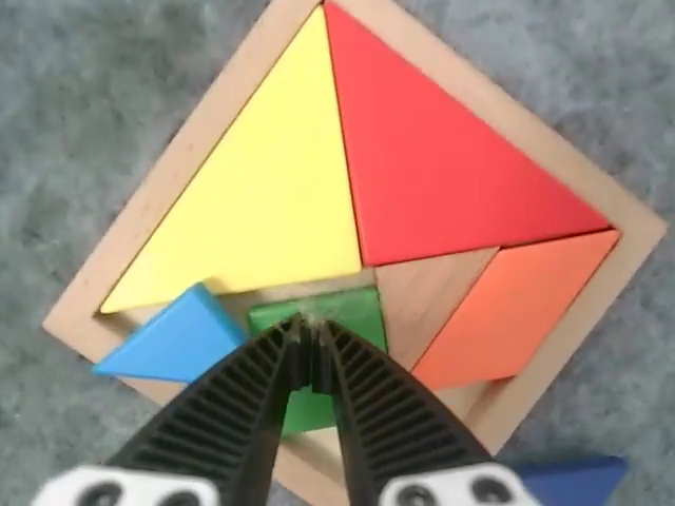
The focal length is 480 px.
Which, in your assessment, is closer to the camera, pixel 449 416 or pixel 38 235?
pixel 449 416

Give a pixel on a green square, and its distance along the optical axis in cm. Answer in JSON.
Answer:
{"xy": [353, 314], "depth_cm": 12.8}

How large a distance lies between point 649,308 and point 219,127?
0.135 meters

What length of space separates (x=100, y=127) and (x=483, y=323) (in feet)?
0.390

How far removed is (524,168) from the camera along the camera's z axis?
0.128 meters

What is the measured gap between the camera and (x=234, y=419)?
0.088 meters

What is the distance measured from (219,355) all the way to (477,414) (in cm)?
7.4

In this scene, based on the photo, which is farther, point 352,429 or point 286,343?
point 286,343

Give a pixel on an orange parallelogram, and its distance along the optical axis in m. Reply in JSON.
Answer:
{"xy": [512, 306], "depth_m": 0.131}

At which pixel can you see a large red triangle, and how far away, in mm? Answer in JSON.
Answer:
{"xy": [432, 170], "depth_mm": 127}

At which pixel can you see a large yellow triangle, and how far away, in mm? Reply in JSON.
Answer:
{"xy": [264, 201], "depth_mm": 126}

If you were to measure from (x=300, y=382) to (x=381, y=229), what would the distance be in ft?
0.145

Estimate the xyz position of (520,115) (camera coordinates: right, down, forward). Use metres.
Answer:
(0.050, -0.035, 0.128)

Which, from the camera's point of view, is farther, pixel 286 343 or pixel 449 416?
pixel 286 343

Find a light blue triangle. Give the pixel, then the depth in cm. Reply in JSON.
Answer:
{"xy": [174, 341], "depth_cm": 12.2}

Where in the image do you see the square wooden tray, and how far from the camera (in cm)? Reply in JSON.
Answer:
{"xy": [216, 101], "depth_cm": 12.4}

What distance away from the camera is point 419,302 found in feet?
0.424

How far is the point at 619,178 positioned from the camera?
14.0 centimetres

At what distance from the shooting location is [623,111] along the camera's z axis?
0.139m

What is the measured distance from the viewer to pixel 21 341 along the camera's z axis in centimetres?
13.7

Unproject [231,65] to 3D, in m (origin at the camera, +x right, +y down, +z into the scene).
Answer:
(-0.026, -0.047, 0.124)

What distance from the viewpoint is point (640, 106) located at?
0.139m

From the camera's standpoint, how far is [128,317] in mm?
133
